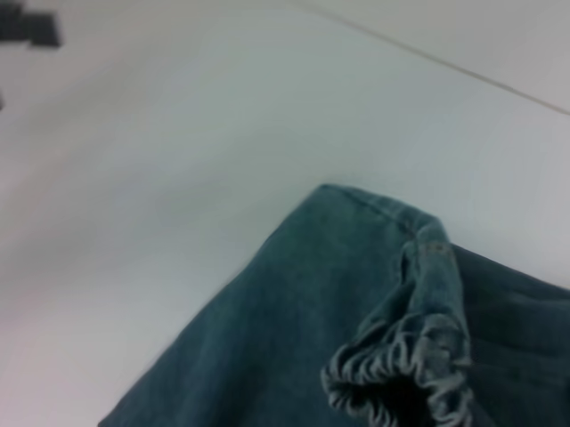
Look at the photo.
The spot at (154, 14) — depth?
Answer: 62.2cm
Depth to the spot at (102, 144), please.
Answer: 50.1cm
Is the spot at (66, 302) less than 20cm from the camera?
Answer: no
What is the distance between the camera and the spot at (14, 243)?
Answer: 44.8cm
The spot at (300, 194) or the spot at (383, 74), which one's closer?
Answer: the spot at (300, 194)
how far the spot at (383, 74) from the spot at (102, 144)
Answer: 26.3cm
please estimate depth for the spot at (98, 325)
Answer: 38.1cm
